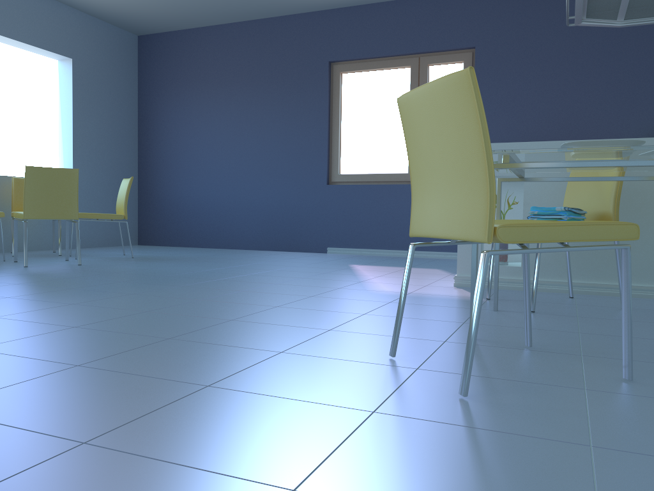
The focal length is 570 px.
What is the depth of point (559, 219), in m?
2.543
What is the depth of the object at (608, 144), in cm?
171.1
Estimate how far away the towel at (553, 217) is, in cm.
254.9
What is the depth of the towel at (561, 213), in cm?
255.1
